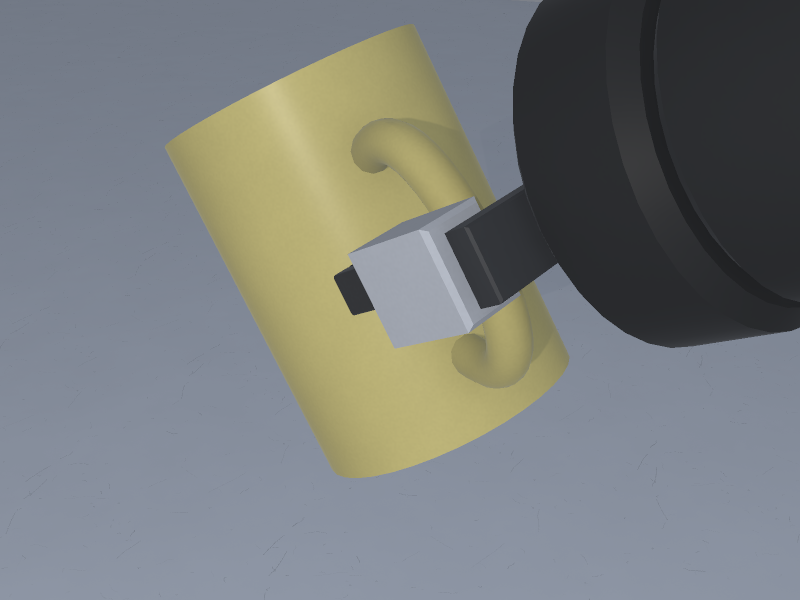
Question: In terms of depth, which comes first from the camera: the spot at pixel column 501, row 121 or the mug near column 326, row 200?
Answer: Going with the mug near column 326, row 200.

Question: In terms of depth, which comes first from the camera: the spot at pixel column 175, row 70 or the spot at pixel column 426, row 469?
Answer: Going with the spot at pixel column 426, row 469.

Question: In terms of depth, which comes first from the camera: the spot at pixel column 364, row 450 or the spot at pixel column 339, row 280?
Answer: Going with the spot at pixel column 339, row 280.

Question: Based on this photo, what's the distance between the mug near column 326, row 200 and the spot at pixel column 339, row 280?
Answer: I get 27 mm.

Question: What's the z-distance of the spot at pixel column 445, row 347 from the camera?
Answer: The depth is 240 mm.

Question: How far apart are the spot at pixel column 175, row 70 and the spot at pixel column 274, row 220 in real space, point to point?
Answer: Best guess: 1624 mm.

